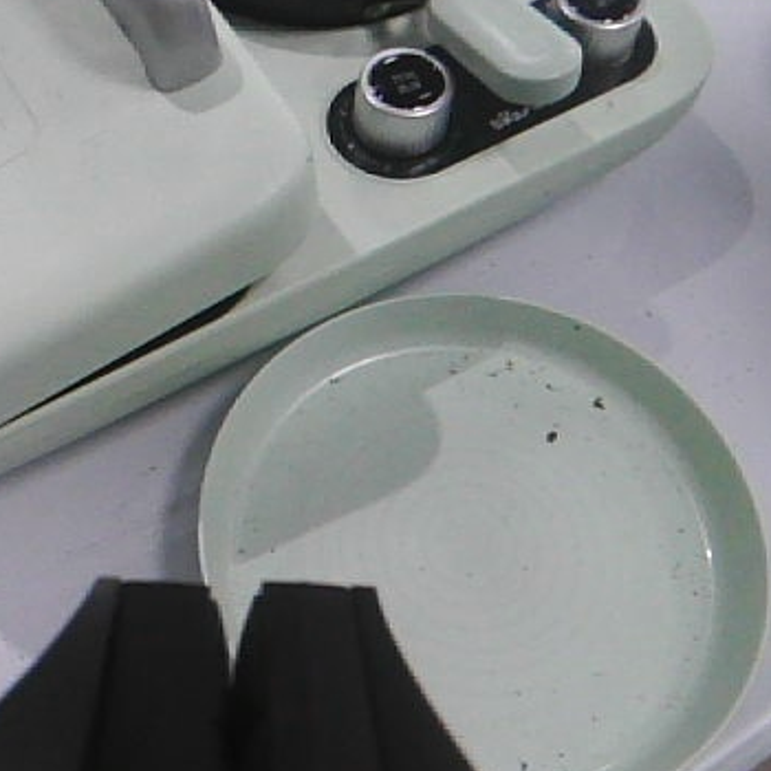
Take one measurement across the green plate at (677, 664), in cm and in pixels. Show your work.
Real size ≈ 18.4 cm
Edge pixels: (254, 379), (740, 691)
Size in pixels = √((740 − 254)² + (691 − 379)²) = 578 px
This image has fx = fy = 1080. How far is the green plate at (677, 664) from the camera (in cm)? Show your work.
Depth = focal length × real size / size in pixels = 1080 × 18.4 / 578 = 34.4 cm
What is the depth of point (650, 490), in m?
0.380
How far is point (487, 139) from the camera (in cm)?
38.4
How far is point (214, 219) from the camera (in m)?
0.314
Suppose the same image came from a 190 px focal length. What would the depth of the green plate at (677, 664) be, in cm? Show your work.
Depth = focal length × real size / size in pixels = 190 × 18.4 / 578 = 6.0 cm
